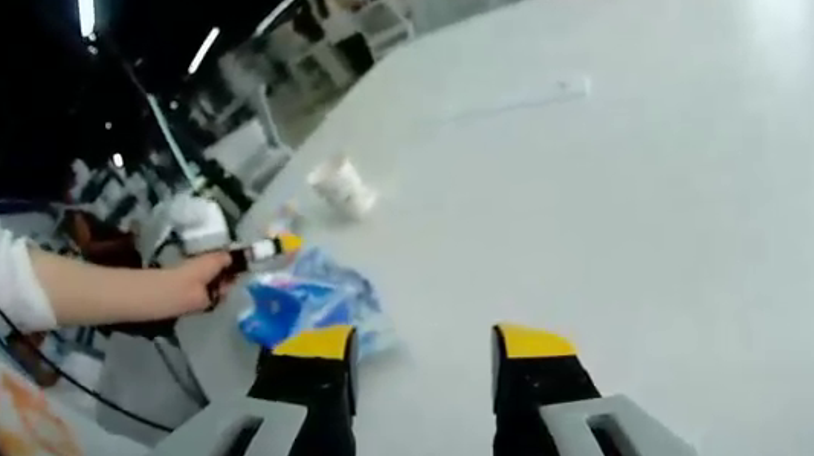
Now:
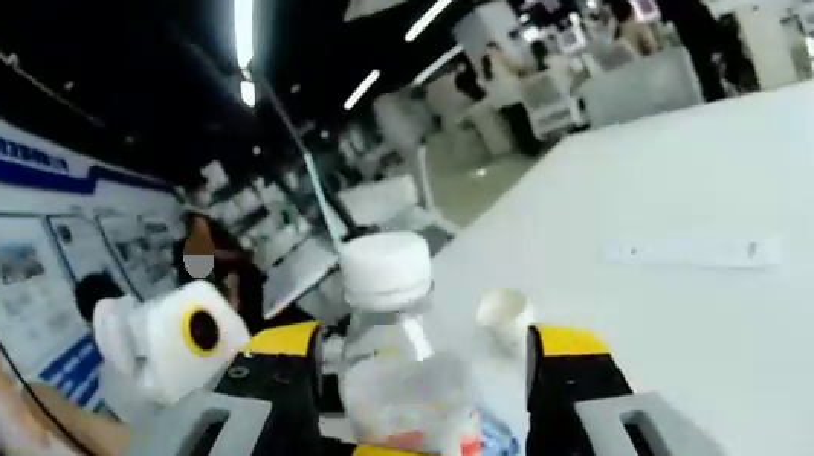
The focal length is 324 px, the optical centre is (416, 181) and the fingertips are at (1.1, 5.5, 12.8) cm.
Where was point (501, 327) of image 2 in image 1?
[329, 183]
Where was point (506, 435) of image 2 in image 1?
[358, 279]
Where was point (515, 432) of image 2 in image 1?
[365, 275]
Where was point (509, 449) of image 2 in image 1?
[363, 290]
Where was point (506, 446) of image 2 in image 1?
[360, 289]
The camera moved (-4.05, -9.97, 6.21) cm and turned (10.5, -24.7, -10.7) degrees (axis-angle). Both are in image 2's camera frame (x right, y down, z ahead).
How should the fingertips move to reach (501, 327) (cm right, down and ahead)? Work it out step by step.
In image 1: (329, 183)
Lens distortion: too large to triangulate
Depth by eye ≈ 34.2 cm
Right of the camera ≈ 10.0 cm
Down from the camera ≈ 17.0 cm
From the fingertips = (right, down, depth) - fingertips = (10.0, 17.0, 34.2) - (1.1, 5.5, 12.8) = (8.9, 11.5, 21.4) cm
Between the fingers? no
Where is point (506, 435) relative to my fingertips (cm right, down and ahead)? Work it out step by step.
In image 1: (358, 279)
Lens distortion: too large to triangulate
Depth by eye ≈ 25.7 cm
Right of the camera ≈ 9.6 cm
Down from the camera ≈ 27.2 cm
From the fingertips = (right, down, depth) - fingertips = (9.6, 27.2, 25.7) - (1.1, 5.5, 12.8) = (8.5, 21.7, 12.9) cm
Between the fingers? no
